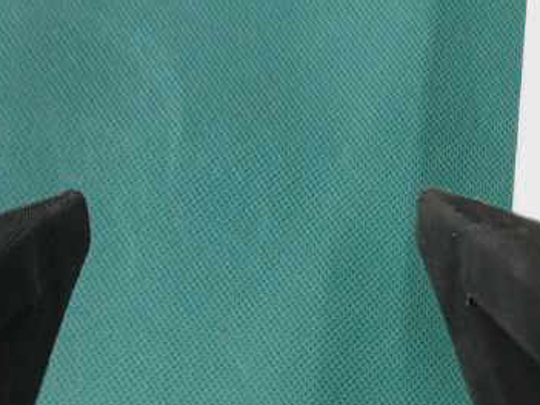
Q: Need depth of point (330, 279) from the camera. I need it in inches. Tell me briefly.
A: From the lens, point (330, 279) is about 10.0 in away.
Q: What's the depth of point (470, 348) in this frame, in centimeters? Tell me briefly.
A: Point (470, 348) sits 13.4 cm from the camera.
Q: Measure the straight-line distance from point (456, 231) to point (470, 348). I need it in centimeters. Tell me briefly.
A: Going straight from point (456, 231) to point (470, 348) covers 1.6 cm.
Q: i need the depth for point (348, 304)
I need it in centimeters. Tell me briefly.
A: Seen from the camera, point (348, 304) lies at a depth of 25.4 cm.
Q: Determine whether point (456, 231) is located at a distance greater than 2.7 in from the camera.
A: yep
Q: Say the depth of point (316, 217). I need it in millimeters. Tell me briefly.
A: The depth of point (316, 217) is 258 mm.
